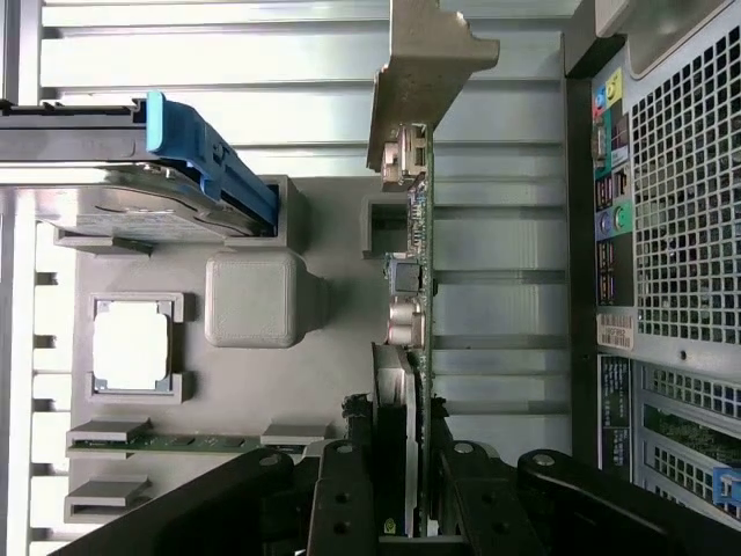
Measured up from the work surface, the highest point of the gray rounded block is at 14 centimetres.
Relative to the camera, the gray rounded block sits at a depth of 13 centimetres.
